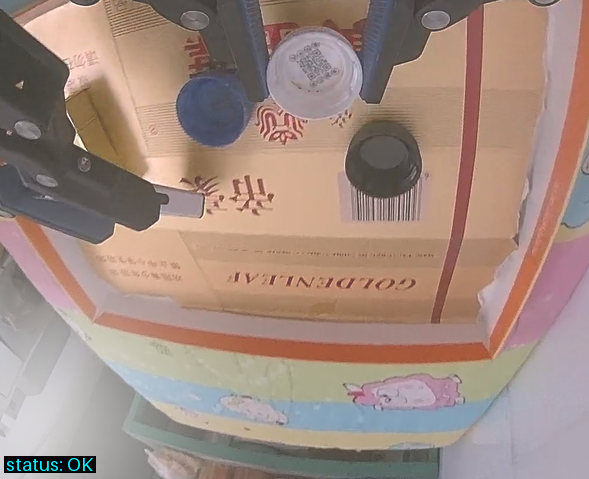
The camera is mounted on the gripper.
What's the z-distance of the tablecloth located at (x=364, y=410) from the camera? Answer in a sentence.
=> That's 395 millimeters.
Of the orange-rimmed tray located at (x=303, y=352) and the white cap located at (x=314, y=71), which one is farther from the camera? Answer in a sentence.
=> My answer is the orange-rimmed tray.
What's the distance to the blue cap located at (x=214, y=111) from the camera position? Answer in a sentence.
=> It's 144 millimeters away.
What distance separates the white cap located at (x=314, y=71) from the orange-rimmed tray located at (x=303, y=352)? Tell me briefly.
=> roughly 181 millimeters
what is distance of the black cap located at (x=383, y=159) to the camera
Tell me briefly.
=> 147 millimeters from the camera.
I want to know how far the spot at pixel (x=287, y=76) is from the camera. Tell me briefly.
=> Roughly 115 millimeters.
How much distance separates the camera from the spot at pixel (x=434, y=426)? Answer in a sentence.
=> It's roughly 430 millimeters from the lens.
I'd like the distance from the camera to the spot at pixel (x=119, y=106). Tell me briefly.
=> Somewhere near 160 millimeters.
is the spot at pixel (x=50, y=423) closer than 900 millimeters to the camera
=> no
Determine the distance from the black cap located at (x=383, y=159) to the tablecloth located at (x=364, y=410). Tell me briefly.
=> Around 341 millimeters, point to point.
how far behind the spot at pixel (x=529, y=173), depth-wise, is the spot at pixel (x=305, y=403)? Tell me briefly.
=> by 258 millimeters
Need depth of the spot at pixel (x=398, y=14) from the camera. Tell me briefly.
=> Somewhere near 70 millimeters.
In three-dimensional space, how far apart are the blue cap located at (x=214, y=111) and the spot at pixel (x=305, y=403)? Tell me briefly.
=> roughly 352 millimeters
